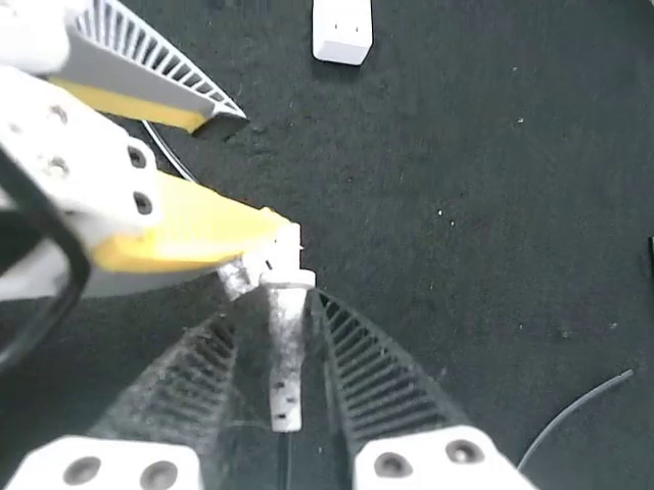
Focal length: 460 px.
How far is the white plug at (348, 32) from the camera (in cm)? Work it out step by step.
Real size: about 3.1 cm
Edge pixels: (313, 32), (372, 32)
Apparent size = 372 - 313 = 59 px
Depth = focal length * real size / apparent size = 460 * 3.1 / 59 = 24.2 cm
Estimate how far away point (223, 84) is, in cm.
23.8
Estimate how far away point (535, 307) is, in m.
0.249
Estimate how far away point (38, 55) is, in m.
0.085
